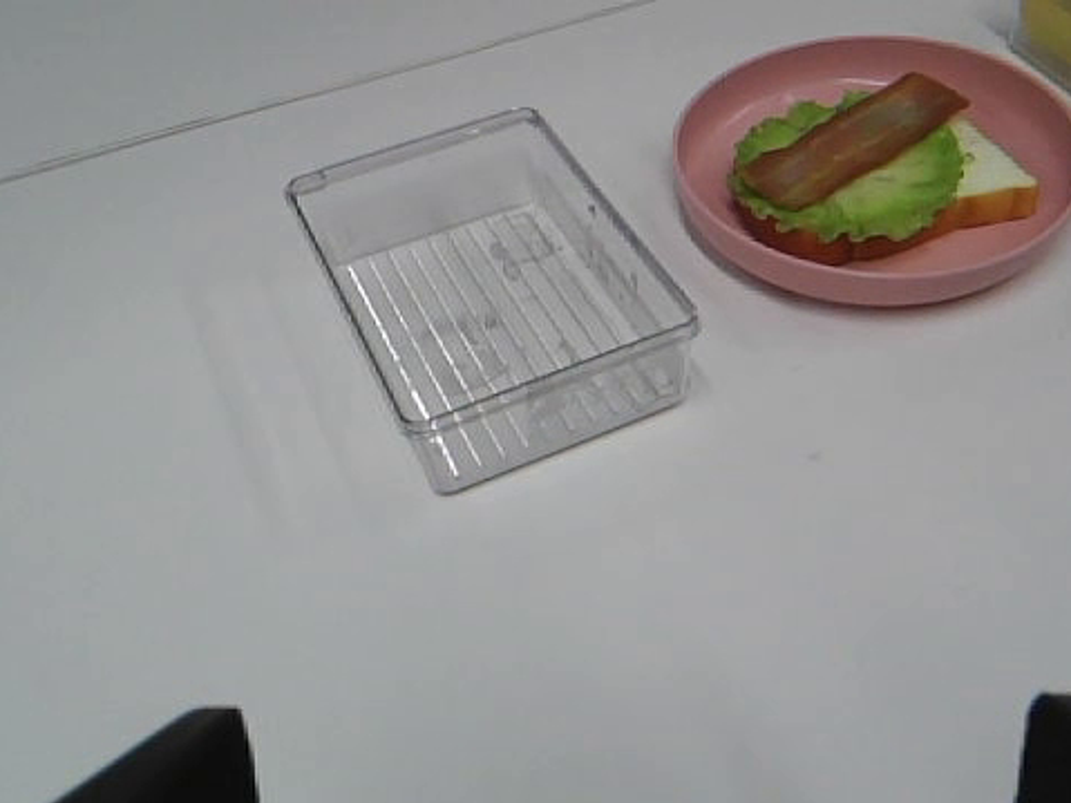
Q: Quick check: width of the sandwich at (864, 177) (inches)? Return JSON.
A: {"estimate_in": 5.5}
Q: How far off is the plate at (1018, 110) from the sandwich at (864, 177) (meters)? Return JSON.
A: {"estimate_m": 0.111}
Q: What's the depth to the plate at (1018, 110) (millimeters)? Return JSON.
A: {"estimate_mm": 593}
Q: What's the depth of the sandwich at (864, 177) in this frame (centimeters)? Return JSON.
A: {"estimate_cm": 54.9}
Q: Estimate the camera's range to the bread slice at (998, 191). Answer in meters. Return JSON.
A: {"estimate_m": 0.546}
